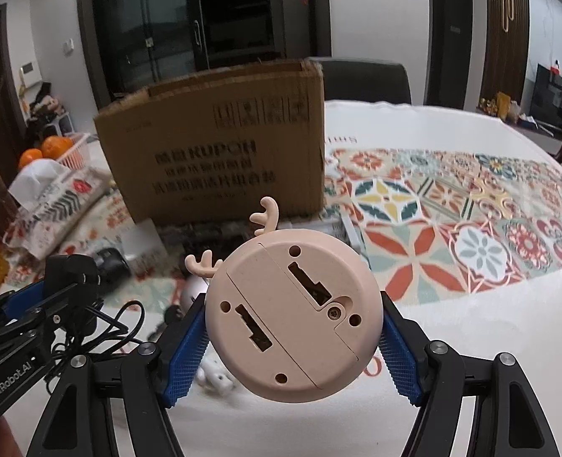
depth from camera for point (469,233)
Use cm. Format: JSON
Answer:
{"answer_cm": 24.1}
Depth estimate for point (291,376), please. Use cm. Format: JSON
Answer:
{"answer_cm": 7.4}
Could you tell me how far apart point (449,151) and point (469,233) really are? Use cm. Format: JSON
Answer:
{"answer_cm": 23.2}
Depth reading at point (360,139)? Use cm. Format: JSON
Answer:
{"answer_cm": 43.0}
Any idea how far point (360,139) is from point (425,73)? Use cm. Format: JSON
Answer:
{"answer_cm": 130.2}
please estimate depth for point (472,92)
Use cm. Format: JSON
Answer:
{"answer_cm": 189.0}
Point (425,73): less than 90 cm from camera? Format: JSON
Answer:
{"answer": false}
